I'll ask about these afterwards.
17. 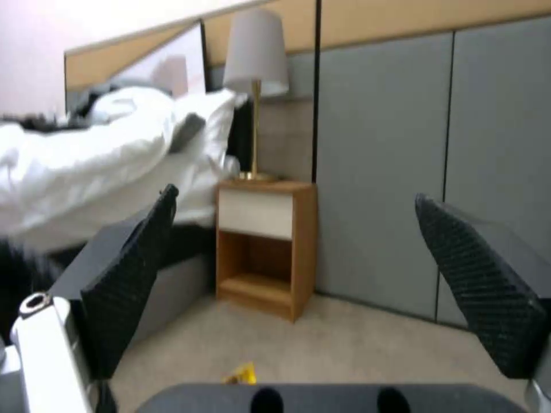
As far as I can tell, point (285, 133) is 1.38 m from the camera.
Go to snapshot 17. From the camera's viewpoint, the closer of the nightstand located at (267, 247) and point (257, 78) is point (257, 78).
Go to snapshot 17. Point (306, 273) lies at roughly 1.26 m from the camera.
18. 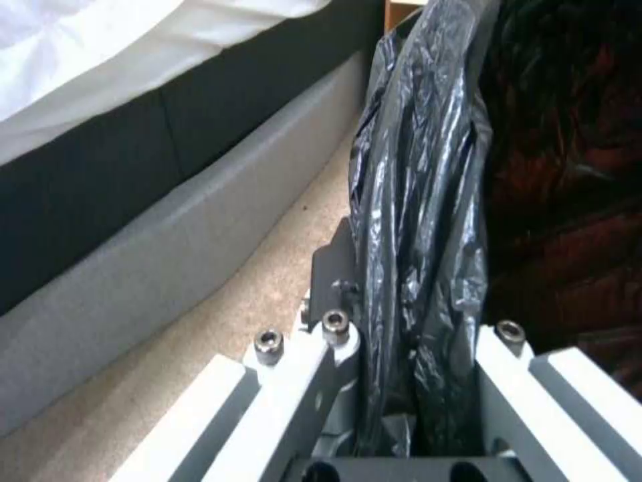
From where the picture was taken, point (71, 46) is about 0.33 m away.
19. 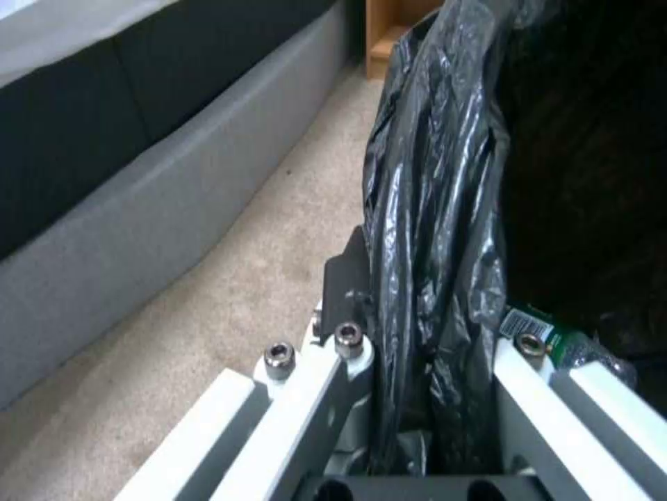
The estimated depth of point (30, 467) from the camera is 0.42 m.
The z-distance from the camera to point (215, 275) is 0.60 m.
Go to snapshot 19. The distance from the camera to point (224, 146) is 0.61 m.
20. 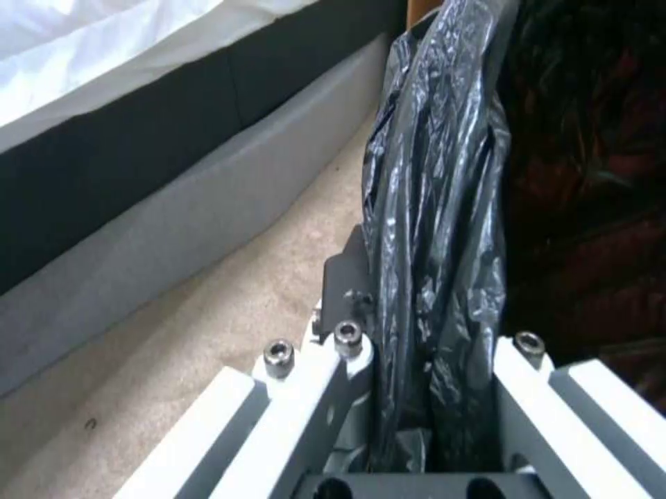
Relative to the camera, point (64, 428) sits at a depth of 0.49 m.
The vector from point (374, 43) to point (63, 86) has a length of 0.85 m.
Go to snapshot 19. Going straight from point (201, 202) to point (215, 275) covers 0.10 m.
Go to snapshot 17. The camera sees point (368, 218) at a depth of 1.26 m.
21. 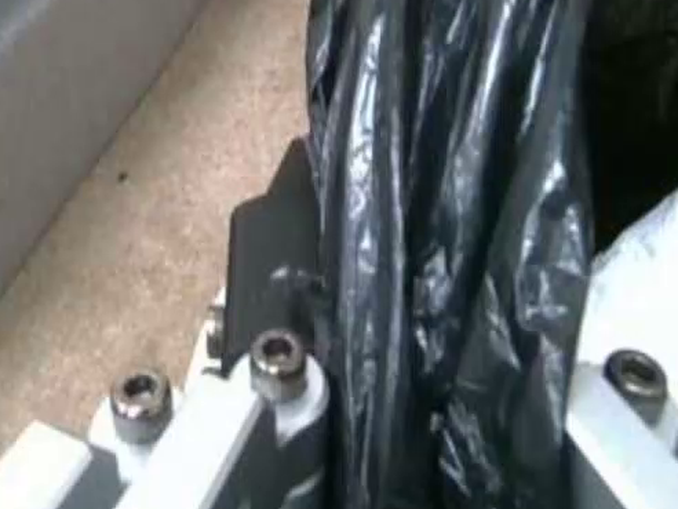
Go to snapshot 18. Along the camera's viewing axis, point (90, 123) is 0.40 m out.
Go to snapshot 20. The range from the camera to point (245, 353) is 0.55 m.
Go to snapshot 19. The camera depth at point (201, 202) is 0.59 m.
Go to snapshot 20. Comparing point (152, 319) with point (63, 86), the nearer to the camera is point (63, 86).
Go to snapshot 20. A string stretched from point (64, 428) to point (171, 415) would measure 0.15 m.
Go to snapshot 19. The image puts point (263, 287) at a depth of 0.59 m.
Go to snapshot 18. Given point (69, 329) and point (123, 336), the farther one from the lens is point (123, 336).
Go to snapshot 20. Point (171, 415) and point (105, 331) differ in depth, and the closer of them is point (171, 415).
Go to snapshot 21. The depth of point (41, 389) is 0.51 m.
